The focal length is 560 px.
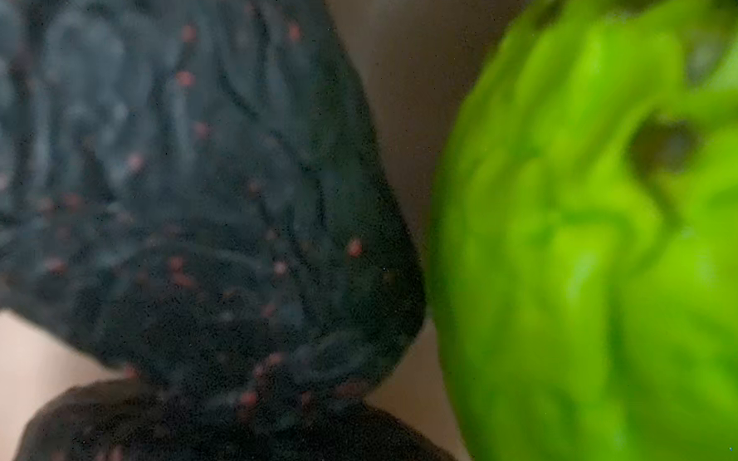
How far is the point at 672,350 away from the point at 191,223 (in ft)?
0.124

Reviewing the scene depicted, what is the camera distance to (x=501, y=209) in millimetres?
55

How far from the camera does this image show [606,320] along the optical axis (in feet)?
0.155

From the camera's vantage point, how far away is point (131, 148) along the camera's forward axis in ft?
0.137

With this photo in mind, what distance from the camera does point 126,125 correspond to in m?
0.041

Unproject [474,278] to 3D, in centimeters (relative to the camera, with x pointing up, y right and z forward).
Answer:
(-0.4, 1.0, 5.8)

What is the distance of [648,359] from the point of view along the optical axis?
46 millimetres

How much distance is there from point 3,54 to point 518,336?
4.7cm

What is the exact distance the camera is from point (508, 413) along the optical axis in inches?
2.20

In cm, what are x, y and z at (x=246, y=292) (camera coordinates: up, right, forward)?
(-0.6, -1.2, 5.3)

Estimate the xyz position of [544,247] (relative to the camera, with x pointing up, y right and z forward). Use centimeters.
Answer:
(-0.1, 1.4, 5.0)

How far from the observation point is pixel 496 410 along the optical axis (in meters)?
0.057

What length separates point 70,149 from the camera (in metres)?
0.040

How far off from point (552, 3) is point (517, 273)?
27 mm

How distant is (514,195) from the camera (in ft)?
0.177

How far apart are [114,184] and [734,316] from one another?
0.045 m

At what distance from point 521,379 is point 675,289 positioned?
0.015 metres
